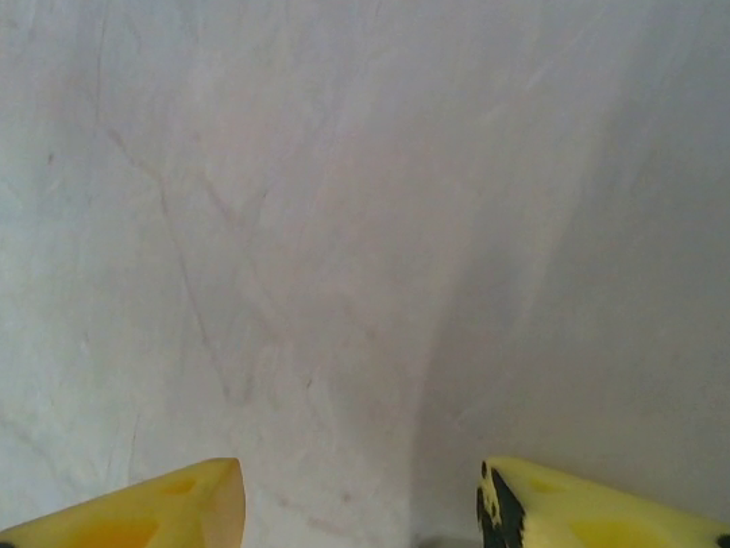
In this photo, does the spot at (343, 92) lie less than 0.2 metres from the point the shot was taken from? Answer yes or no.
Yes
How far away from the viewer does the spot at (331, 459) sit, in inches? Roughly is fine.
4
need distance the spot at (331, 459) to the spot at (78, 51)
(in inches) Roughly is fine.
5
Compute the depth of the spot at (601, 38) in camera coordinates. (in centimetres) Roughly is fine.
8
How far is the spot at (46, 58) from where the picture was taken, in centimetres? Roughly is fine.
17
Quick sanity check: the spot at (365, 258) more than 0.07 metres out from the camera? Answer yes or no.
Yes
